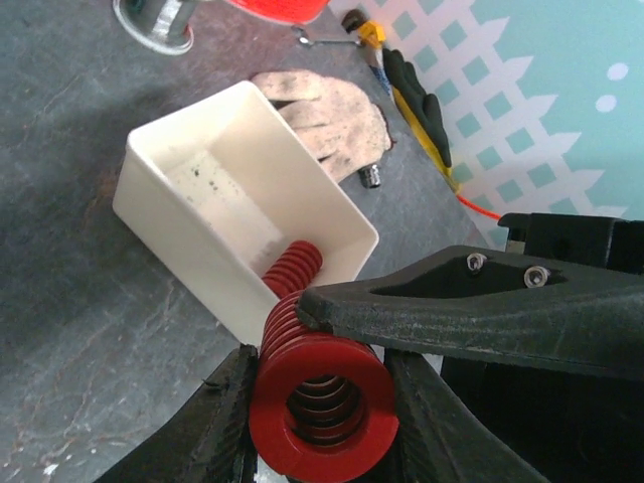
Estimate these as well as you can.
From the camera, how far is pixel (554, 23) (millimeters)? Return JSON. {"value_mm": 484}
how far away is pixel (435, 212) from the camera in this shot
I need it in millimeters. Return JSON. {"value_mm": 528}
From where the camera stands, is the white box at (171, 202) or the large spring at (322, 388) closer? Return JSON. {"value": "large spring"}
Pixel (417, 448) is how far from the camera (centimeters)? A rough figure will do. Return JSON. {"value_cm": 7}
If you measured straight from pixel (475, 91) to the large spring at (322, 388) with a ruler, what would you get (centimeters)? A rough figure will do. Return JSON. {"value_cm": 58}
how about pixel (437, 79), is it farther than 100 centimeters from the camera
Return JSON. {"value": false}
